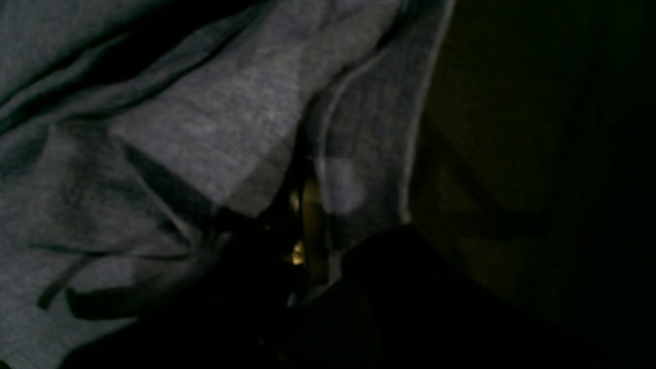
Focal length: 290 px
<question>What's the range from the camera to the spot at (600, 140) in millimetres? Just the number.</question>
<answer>130</answer>
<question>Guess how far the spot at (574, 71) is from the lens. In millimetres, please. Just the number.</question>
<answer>123</answer>
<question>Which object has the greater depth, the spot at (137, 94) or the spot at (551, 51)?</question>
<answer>spot at (551, 51)</answer>
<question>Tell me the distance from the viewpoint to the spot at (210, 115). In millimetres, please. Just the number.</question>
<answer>89</answer>
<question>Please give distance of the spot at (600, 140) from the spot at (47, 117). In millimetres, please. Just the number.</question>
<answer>215</answer>
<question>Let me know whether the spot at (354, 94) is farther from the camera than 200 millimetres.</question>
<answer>no</answer>
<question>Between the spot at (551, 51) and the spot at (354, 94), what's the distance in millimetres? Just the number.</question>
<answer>95</answer>
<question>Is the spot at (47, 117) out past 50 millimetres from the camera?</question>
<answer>yes</answer>
